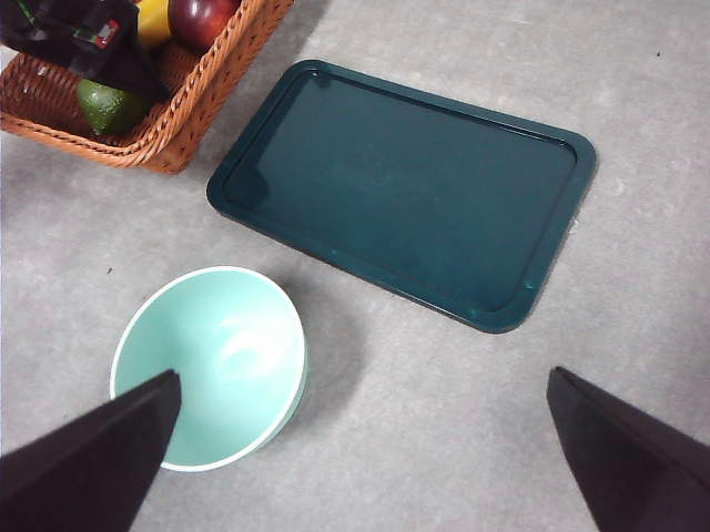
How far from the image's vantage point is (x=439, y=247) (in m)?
0.35

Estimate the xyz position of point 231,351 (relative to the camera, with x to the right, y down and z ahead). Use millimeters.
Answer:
(-93, 61, 350)

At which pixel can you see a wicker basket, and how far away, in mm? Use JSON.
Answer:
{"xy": [179, 123], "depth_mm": 374}

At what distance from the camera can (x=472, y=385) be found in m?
0.31

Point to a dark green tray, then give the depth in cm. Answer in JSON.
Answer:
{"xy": [411, 188], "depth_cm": 37.4}

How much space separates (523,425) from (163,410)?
0.24m

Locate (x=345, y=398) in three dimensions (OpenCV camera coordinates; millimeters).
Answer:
(-12, 87, 325)

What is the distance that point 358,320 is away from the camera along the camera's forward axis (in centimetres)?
34.4

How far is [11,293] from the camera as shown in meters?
0.41

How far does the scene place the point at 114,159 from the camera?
364mm

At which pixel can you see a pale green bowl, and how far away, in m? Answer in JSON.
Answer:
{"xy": [212, 367], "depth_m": 0.344}

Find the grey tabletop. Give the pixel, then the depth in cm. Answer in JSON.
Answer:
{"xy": [444, 421], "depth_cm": 30.7}

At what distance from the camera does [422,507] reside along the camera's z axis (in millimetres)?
291

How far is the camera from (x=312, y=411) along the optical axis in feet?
1.07

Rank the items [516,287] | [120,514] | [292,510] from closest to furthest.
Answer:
[120,514] < [292,510] < [516,287]

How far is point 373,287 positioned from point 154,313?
14.4 centimetres

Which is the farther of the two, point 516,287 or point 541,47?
point 541,47

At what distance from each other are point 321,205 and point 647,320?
234 mm

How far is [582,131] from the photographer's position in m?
0.37

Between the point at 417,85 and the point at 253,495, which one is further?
the point at 417,85

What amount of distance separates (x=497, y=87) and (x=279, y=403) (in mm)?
293
